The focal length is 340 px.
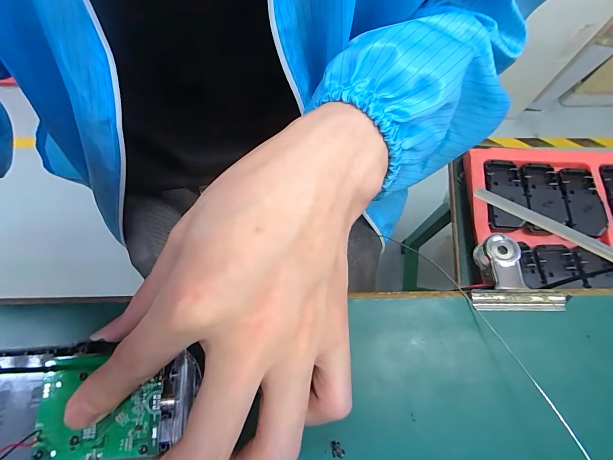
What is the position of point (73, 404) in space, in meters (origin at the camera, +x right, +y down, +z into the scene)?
(-0.101, 0.076, 0.146)

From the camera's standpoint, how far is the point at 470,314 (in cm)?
18.2

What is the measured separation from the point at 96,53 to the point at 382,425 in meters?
0.26

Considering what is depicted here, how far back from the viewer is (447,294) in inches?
7.34

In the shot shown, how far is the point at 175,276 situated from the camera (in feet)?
0.40

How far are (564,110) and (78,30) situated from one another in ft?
4.74

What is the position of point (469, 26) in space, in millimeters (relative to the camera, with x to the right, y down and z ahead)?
(103, -128, 213)

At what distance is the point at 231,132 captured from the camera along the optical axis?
1.041 ft

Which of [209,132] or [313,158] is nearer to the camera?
[313,158]

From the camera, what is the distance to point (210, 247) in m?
0.12

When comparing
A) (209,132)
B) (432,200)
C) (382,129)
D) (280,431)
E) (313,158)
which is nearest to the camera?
(280,431)

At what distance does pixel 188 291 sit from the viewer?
0.12m

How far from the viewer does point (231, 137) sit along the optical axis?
318mm

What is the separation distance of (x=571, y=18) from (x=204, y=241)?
116.9cm

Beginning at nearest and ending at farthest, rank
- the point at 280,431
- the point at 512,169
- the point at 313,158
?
the point at 280,431 < the point at 313,158 < the point at 512,169

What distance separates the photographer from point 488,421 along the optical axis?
0.16 m

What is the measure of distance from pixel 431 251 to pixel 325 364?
0.50m

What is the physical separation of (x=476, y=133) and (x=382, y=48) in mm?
105

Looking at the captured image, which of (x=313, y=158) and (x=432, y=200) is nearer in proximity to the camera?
(x=313, y=158)

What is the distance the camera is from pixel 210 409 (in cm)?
12.0

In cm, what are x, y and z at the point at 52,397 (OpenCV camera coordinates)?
(-11.7, 7.7, 15.6)

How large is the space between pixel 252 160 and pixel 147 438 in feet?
0.44

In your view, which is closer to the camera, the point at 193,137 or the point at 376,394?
the point at 376,394
